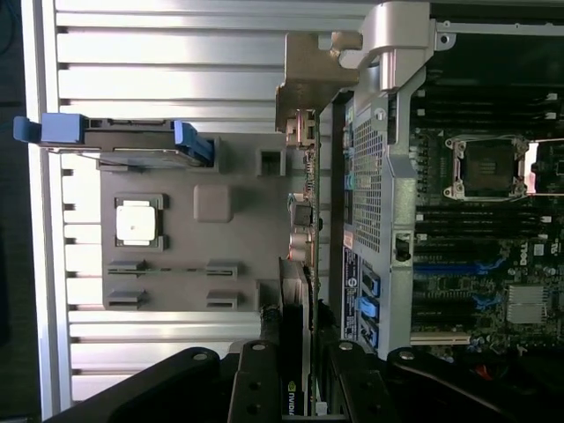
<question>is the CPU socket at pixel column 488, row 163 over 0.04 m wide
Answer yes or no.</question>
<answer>yes</answer>
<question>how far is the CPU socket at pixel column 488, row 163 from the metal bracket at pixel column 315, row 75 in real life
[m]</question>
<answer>approximately 0.356 m</answer>
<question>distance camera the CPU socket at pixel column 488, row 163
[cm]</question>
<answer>approximately 39.2 cm</answer>
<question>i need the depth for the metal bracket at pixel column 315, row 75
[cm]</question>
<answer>approximately 11.6 cm</answer>
